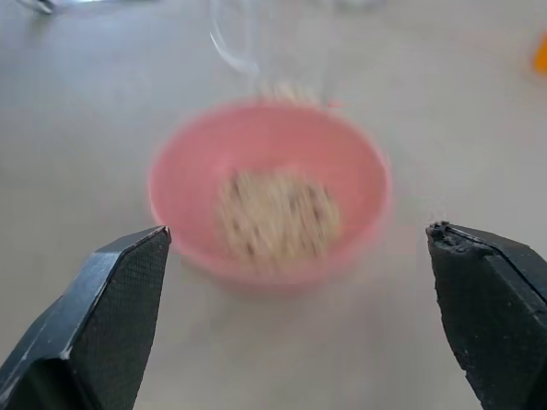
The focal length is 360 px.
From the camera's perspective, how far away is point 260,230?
23.9cm

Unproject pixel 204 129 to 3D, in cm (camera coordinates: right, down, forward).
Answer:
(-4.7, -5.2, 24.7)

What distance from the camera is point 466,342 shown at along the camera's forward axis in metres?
0.081

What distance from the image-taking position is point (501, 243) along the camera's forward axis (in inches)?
3.05

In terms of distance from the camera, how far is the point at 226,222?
24.4 cm

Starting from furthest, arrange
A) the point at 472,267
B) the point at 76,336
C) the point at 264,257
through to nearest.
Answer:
the point at 264,257 > the point at 472,267 > the point at 76,336

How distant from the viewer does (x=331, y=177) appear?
25.4 centimetres

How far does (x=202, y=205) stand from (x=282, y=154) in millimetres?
70

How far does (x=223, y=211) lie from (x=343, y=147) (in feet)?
0.302

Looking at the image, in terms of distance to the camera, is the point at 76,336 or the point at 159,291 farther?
the point at 159,291

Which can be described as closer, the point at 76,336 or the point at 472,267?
the point at 76,336

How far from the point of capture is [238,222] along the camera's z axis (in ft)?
0.801

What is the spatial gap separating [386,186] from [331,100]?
169 millimetres

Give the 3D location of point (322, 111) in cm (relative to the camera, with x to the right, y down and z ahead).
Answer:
(3.4, -6.4, 24.9)

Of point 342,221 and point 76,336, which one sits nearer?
point 76,336

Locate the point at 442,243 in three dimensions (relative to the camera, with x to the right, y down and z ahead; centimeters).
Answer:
(4.4, 1.0, 9.6)

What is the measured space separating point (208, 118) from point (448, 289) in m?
0.196

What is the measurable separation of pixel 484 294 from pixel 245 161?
0.211 metres

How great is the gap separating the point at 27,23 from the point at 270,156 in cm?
41.9

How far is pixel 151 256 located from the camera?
0.291ft

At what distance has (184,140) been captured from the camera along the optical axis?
0.780ft

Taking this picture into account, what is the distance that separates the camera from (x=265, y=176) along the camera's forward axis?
0.269m

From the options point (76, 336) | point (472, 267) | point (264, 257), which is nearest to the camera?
point (76, 336)
